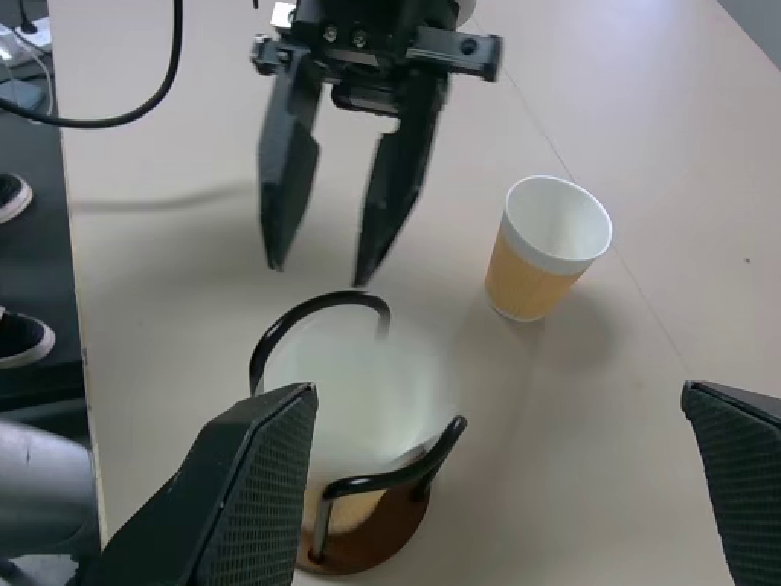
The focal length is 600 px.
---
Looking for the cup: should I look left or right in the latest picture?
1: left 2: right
2

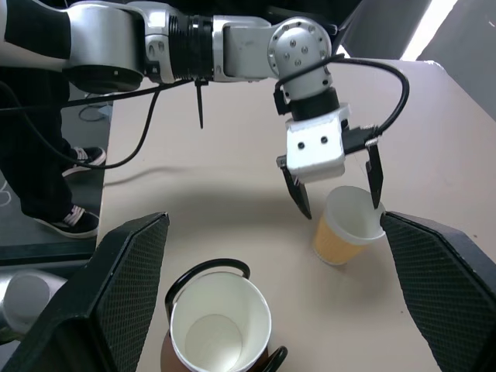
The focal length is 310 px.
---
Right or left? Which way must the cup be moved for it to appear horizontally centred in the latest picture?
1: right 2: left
2

